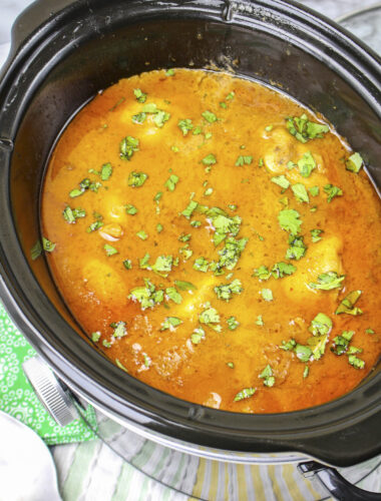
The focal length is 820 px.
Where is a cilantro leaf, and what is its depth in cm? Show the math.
Pixel: (327, 282)
Edge pixels: (308, 286), (344, 277)
Size in the image = √((344 - 308)² + (286 - 277)²) = 37 px
Real size ≈ 2.3 cm
Depth = focal length × real size / size in the image = 820 × 2.3 / 37 = 51.0 cm
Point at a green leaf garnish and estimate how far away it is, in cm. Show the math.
Pixel: (305, 128)
Edge pixels: (286, 123), (326, 132)
Size in the image = √((326 - 286)² + (132 - 123)²) = 41 px
Real size ≈ 2.9 cm
Depth = focal length × real size / size in the image = 820 × 2.9 / 41 = 58.0 cm
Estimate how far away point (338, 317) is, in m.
0.515
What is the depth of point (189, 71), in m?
0.591
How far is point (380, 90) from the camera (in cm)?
52.7
